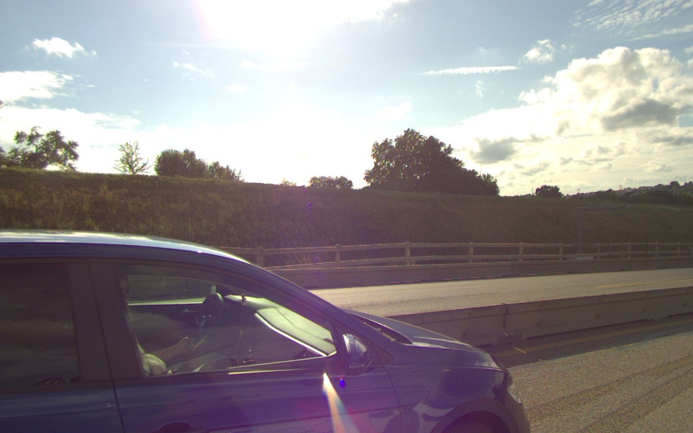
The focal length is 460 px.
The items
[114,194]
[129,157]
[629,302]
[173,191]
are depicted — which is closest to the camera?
[629,302]

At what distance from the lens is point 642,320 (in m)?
8.29

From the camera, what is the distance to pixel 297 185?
5965 cm

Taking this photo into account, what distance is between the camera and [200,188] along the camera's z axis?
50.9 m

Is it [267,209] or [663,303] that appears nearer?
[663,303]

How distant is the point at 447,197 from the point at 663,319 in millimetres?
68765

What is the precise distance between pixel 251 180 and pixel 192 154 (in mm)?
9815

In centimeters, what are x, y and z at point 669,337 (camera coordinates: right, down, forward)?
(458, 166, 688)

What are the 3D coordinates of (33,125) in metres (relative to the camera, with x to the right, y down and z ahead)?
(-34.49, -9.60, 48.79)

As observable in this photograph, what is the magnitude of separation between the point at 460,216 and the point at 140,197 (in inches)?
1781

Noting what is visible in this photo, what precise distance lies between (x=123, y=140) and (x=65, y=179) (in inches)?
695

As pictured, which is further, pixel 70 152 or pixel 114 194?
pixel 70 152

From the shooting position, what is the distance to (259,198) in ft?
171

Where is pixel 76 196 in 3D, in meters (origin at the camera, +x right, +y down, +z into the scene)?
(-25.07, -1.76, 41.16)

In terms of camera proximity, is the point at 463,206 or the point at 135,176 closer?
the point at 135,176

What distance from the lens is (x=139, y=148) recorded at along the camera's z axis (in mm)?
61237

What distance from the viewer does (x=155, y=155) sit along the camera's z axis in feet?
211

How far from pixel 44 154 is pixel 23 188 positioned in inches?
511

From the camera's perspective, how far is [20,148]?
50.9 m

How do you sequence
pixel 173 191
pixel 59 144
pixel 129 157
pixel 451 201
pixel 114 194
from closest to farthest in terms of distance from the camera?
1. pixel 114 194
2. pixel 173 191
3. pixel 59 144
4. pixel 129 157
5. pixel 451 201

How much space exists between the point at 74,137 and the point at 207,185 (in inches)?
717

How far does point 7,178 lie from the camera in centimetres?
4022

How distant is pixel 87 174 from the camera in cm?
4517
